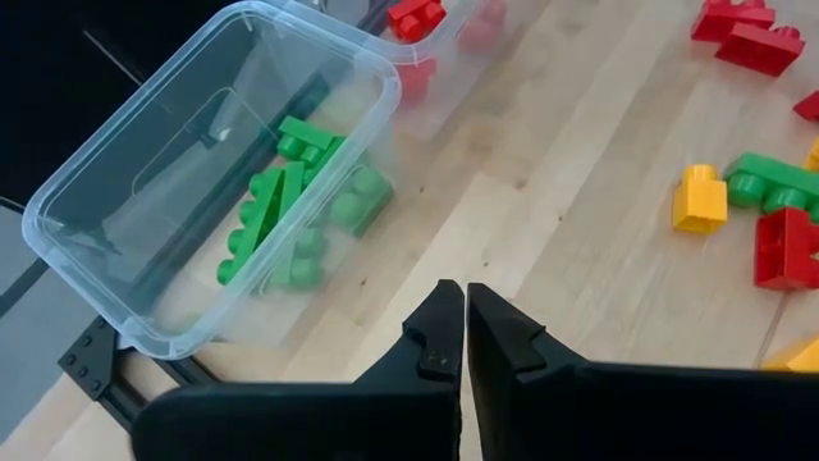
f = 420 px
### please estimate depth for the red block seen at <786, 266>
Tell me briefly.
Close to 12.7 inches.

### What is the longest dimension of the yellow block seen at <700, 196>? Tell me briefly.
Estimated 2.3 inches.

